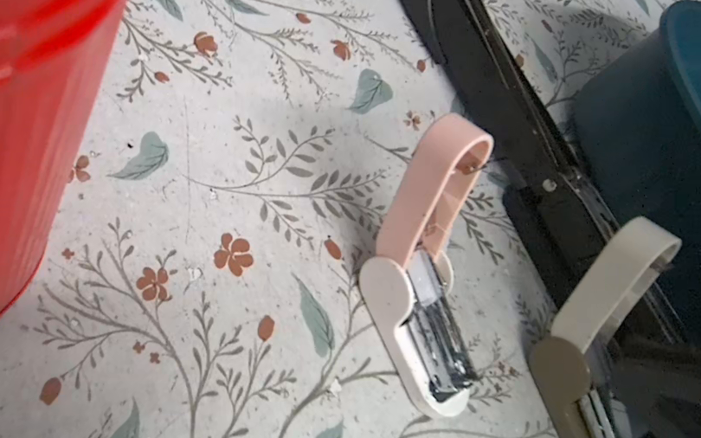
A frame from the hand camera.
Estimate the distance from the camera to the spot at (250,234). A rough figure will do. about 9 in
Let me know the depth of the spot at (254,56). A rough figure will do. about 11 in
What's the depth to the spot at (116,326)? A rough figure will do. about 7 in
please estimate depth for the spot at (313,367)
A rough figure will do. about 9 in
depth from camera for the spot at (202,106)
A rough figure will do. about 10 in
